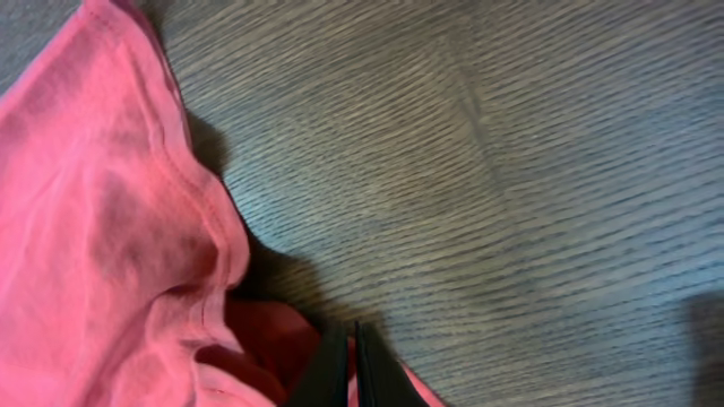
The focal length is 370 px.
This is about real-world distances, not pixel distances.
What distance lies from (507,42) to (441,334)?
104 millimetres

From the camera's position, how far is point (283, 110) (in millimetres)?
138

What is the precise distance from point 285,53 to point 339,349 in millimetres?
107

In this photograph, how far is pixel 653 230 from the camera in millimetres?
117

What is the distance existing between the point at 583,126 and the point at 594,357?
0.08 m

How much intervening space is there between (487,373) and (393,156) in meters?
0.09

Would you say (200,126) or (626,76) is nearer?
(626,76)

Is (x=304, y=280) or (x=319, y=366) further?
(x=304, y=280)

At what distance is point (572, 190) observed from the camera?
12.0cm

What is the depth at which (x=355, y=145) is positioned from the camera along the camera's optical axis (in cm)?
13.4

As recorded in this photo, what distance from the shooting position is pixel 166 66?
14.5 centimetres

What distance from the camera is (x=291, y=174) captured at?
0.459 ft

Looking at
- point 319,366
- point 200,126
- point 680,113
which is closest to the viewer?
point 319,366

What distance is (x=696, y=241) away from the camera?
0.11m

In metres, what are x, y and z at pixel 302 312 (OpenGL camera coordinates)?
(-0.022, -0.044, -0.145)

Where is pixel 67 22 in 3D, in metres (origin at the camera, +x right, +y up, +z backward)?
(-0.122, 0.076, -0.153)

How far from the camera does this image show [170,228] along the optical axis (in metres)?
0.15
